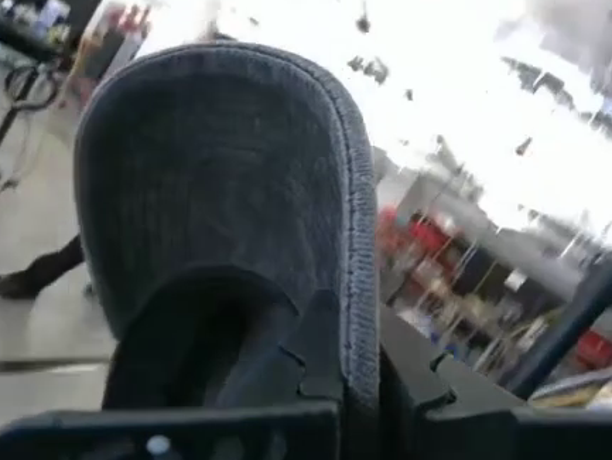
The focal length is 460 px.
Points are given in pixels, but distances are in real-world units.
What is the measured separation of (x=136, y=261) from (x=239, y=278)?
0.120ft

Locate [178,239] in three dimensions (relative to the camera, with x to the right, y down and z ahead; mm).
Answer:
(-45, 4, 162)

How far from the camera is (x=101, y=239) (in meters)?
0.155

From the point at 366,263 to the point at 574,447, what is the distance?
1.88 inches

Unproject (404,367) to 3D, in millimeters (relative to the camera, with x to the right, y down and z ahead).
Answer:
(15, 21, 70)

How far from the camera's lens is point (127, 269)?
160 mm

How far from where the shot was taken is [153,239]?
0.528ft

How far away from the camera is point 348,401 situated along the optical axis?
0.065 metres

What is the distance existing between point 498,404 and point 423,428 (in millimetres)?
10

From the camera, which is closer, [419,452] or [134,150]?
[419,452]

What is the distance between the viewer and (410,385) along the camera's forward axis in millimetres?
65

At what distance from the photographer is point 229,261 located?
0.163 meters

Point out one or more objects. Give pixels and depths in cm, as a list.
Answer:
- brim [229, 167]: 14.9 cm

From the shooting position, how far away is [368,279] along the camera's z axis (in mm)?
80

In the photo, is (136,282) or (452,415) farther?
(136,282)

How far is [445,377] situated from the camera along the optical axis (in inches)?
2.64

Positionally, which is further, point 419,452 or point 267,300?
point 267,300
